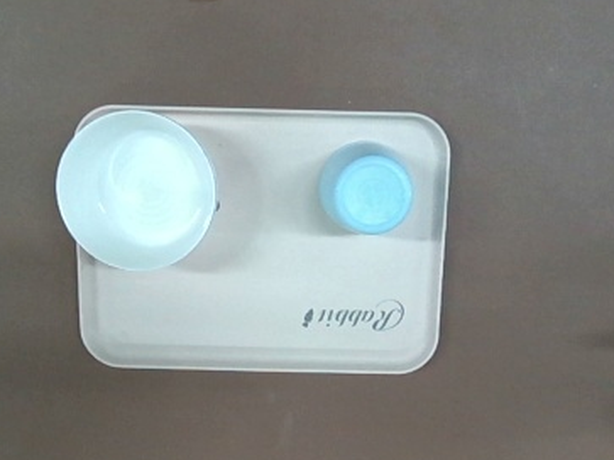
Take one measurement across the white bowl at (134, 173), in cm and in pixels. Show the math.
Physical size ≈ 12.1 cm
Edges: (136, 110), (136, 269)
Apparent size = 269 - 110 = 159 px
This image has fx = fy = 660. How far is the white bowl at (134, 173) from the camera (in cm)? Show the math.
Distance = focal length * physical size / apparent size = 660 * 12.1 / 159 = 50.2 cm
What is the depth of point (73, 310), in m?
0.565
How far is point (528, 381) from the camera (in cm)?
58.0
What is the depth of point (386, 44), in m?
0.526
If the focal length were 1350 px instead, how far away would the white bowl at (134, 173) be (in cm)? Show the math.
Distance = focal length * physical size / apparent size = 1350 * 12.1 / 159 = 102.7 cm
